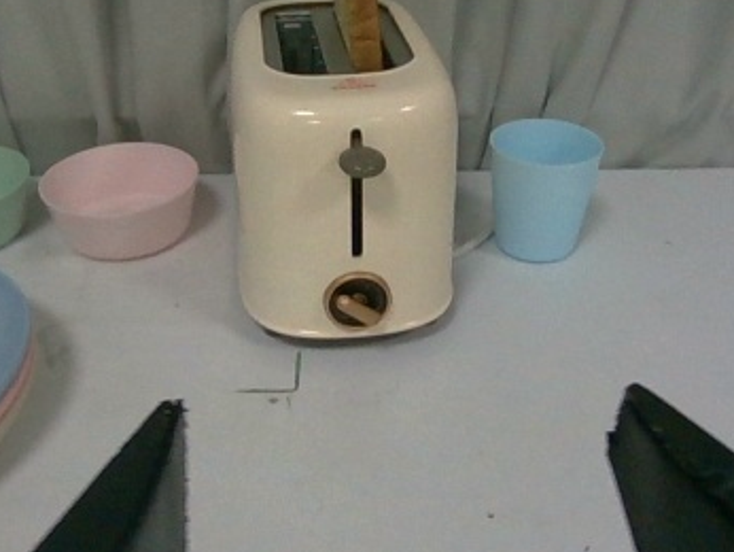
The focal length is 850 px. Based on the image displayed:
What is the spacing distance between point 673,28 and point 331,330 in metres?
0.37

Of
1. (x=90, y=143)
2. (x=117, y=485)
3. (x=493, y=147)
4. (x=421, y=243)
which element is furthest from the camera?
(x=90, y=143)

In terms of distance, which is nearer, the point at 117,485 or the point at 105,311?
the point at 117,485

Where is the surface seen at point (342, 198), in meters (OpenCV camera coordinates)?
(-0.014, -0.043, 0.464)

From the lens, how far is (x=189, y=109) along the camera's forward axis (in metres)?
0.66

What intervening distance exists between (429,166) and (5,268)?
327mm

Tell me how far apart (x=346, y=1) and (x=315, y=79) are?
0.203 feet

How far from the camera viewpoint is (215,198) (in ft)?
2.24

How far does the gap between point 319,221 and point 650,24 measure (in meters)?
0.35

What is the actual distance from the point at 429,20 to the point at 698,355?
0.29 metres

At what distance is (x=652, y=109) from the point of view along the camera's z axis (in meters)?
0.71

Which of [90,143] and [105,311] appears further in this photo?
[90,143]

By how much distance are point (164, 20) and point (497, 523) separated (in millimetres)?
421

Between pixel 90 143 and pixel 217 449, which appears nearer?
pixel 217 449

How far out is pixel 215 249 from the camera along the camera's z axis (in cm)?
62.2

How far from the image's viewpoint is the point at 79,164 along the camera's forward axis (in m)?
0.64

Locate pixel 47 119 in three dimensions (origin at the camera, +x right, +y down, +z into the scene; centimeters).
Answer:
(-26.2, -12.8, 66.7)

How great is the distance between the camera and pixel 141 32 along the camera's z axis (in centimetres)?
61.4

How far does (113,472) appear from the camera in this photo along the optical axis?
86 millimetres

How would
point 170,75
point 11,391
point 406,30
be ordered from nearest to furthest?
point 11,391
point 406,30
point 170,75

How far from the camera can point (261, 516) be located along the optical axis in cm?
41.2

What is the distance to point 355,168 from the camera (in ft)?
1.43

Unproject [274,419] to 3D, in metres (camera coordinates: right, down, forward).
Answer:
(-0.051, 0.079, 0.470)
